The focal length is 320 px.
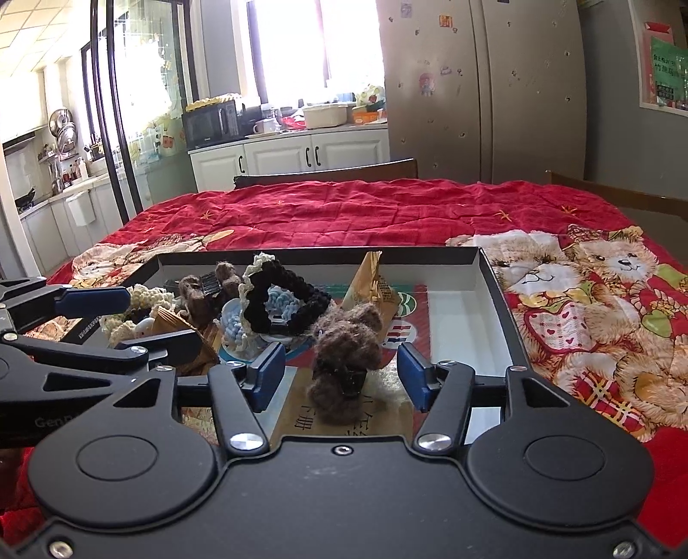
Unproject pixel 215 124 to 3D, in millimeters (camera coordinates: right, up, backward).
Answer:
(-825, 954, -1821)

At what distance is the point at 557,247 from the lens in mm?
301

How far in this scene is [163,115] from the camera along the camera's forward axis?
1814 millimetres

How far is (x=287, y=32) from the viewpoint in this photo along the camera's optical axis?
1830mm

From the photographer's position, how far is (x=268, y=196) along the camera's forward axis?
56.7cm

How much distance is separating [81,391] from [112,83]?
2057mm

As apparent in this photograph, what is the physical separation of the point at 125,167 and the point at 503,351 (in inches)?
81.69

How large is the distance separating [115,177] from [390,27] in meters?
1.666

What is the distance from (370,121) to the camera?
5.671 feet

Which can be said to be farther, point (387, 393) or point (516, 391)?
point (387, 393)

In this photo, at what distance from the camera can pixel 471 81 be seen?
1071 mm

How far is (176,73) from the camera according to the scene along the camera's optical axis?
183.2 centimetres

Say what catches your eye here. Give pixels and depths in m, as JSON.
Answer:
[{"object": "red quilt", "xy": [344, 211], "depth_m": 0.452}, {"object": "brown fuzzy hair clip", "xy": [346, 353], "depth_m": 0.145}]

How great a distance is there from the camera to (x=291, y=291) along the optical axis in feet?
0.757

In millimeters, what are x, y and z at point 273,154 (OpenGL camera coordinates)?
(-413, 704, -1818)

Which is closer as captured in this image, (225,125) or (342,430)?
(342,430)

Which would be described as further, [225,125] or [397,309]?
[225,125]

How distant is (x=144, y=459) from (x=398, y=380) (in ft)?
0.516
